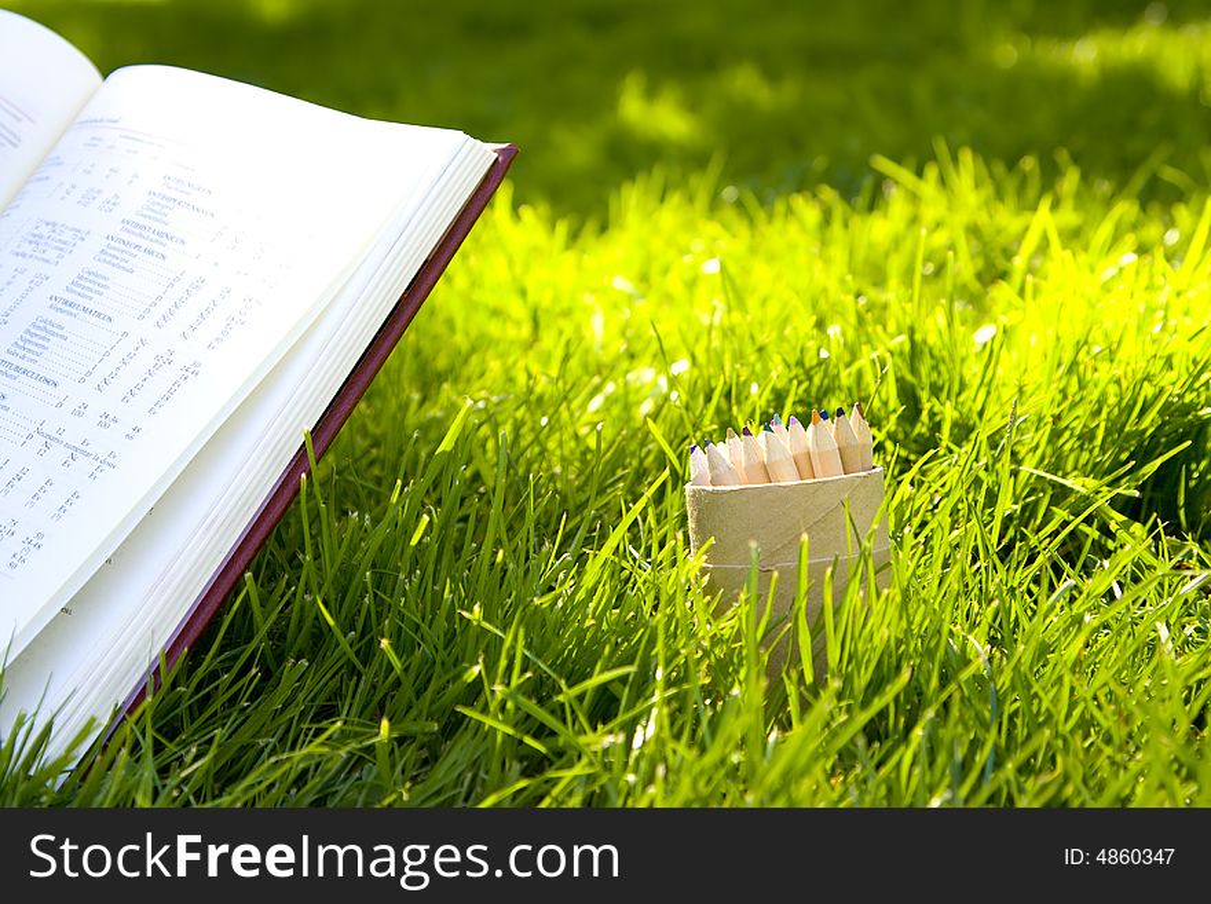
Judging by eye, the red book cover seen at <328, 425> is 572 millimetres from the camera.
Judging by eye, point <139, 369> is 569 millimetres from the camera.
Measured from the camera, point <432, 229> is 587 millimetres away.
The depth of the cardboard pencil box seen at <779, 541> is 555 millimetres.
